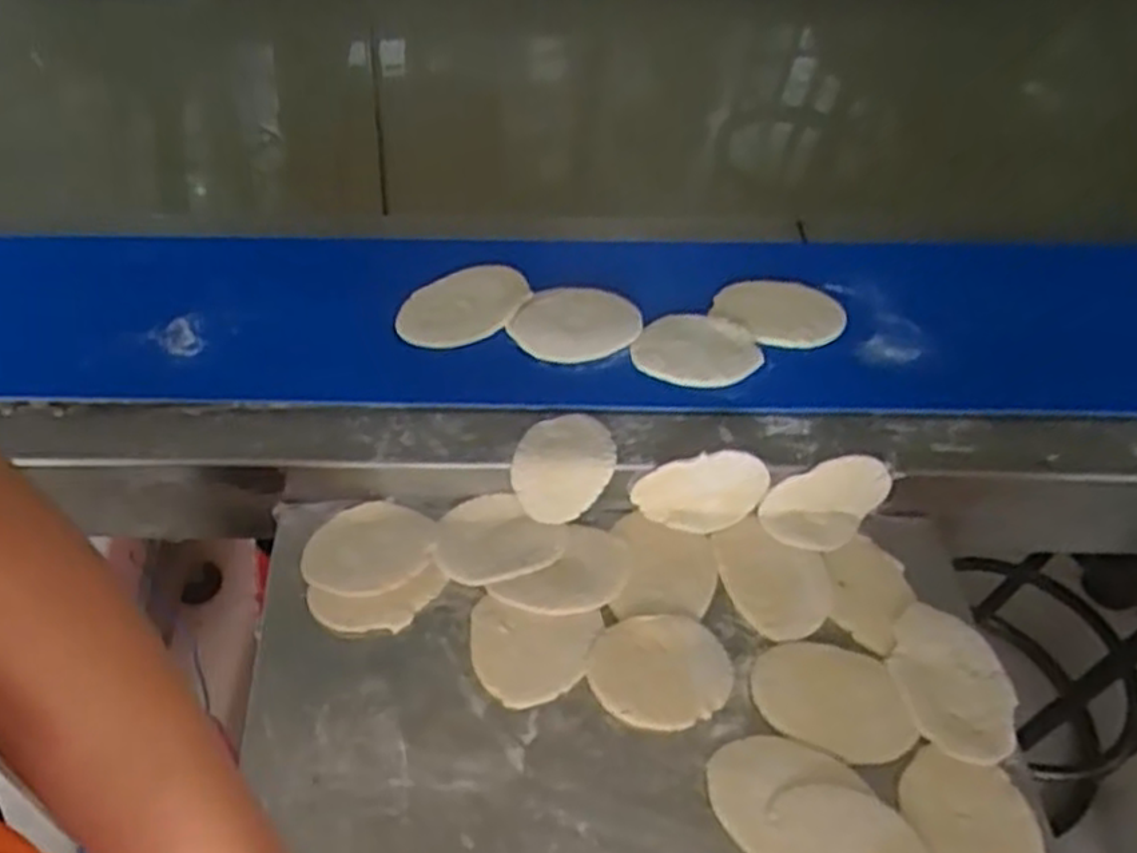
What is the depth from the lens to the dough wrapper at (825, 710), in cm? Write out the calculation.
Edges: (752, 664), (918, 738)
Real size across the view ≈ 11.9 cm
Size in pixels = √((918 - 752)² + (738 - 664)²) = 182 px
Focal length ≈ 920 px
Depth = focal length × real size / size in pixels = 920 × 11.9 / 182 = 60.2 cm
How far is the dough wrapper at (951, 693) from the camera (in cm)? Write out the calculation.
Edges: (913, 602), (995, 765)
Real size across the view ≈ 11.9 cm
Size in pixels = √((995 - 913)² + (765 - 602)²) = 182 px
Depth = focal length × real size / size in pixels = 920 × 11.9 / 182 = 60.2 cm
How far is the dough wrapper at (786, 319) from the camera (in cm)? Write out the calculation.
Edges: (711, 306), (847, 321)
Real size across the view ≈ 11.0 cm
Size in pixels = √((847 - 711)² + (321 - 306)²) = 137 px
Depth = focal length × real size / size in pixels = 920 × 11.0 / 137 = 73.9 cm
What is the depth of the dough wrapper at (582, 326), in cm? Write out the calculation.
Edges: (505, 327), (643, 327)
Real size across the view ≈ 10.8 cm
Size in pixels = 643 - 505 = 138 px
Depth = focal length × real size / size in pixels = 920 × 10.8 / 138 = 72.0 cm
